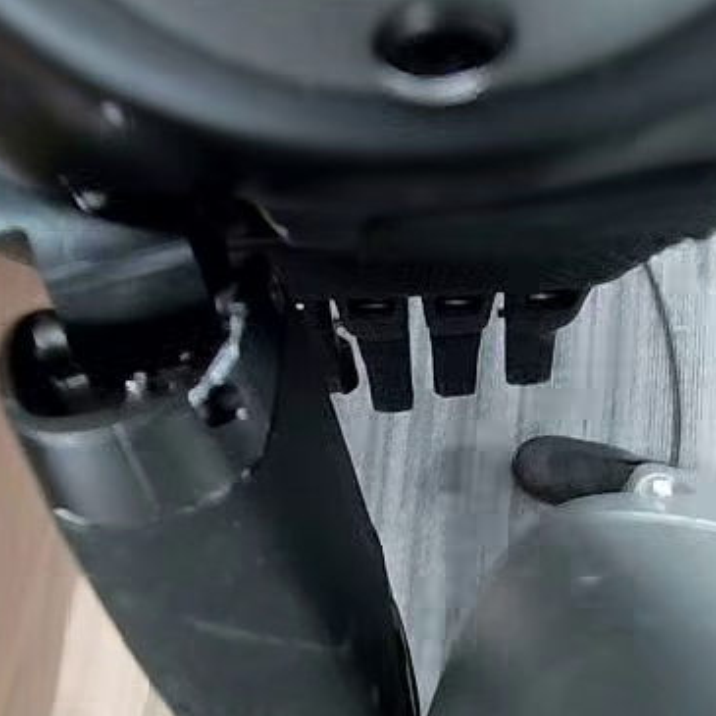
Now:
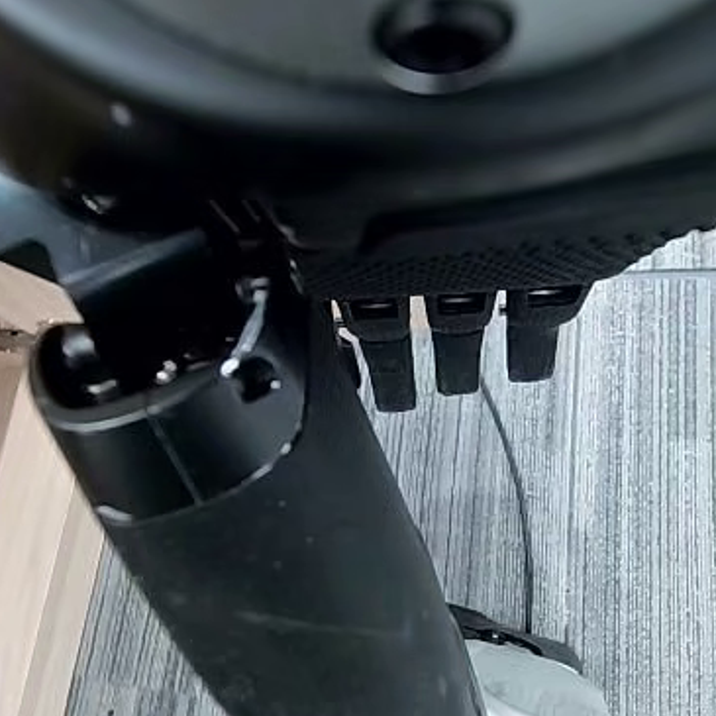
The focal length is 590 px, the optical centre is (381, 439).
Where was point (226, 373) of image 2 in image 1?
moved
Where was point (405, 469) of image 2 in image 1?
hidden
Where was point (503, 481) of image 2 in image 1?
[650, 317]
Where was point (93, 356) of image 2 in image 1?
on the gripper
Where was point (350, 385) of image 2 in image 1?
on the gripper
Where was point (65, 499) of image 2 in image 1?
hidden
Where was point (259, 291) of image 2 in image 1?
on the gripper
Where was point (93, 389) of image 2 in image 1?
on the gripper
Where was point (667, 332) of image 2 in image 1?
out of view
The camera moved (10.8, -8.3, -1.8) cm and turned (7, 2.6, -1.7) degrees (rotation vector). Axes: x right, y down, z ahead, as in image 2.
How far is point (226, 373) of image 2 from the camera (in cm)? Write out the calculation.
Match in image 1: it moved, so can't triangulate
Depth ≈ 6.4 cm
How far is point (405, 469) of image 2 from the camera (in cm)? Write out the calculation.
Match in image 1: hidden, so can't triangulate
Depth ≈ 64.3 cm
